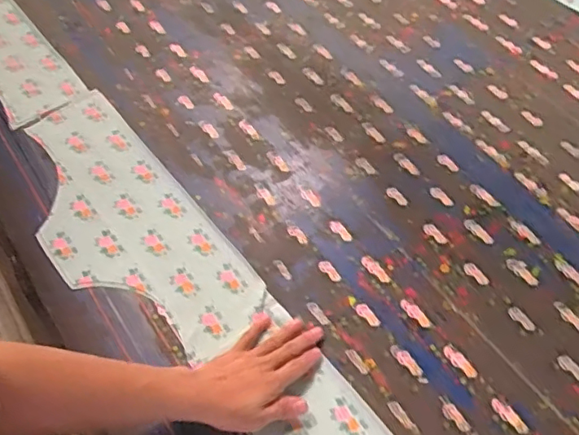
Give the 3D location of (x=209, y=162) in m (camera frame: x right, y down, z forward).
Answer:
(-0.120, -0.082, 0.827)

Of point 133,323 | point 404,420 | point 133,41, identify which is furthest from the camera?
point 133,41

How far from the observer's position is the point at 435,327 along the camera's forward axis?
67.9 cm

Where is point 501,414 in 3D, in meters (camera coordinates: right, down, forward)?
(0.238, 0.221, 0.625)

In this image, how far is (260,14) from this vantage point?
3.426ft

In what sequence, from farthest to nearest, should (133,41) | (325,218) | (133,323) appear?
(133,41), (325,218), (133,323)

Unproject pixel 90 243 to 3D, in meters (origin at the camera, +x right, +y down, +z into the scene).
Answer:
(-0.269, 0.035, 0.740)

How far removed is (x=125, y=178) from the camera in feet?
2.652

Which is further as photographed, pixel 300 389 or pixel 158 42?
pixel 158 42

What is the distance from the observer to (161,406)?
0.539 meters

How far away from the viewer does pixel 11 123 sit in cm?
89.1

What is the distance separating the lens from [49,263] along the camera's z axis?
73.3cm

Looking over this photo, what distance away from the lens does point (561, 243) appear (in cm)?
75.1

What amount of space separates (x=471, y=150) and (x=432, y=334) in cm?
31.6

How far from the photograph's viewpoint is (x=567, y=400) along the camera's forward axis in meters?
0.635

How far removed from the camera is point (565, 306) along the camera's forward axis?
27.53 inches

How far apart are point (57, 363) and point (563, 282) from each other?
60.7 centimetres

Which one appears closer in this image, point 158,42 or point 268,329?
point 268,329

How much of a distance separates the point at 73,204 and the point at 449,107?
595mm

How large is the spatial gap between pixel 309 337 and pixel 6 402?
330 millimetres

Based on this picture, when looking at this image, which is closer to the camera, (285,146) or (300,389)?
(300,389)

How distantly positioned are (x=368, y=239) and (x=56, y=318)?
0.416m

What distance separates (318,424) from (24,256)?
45.8 cm
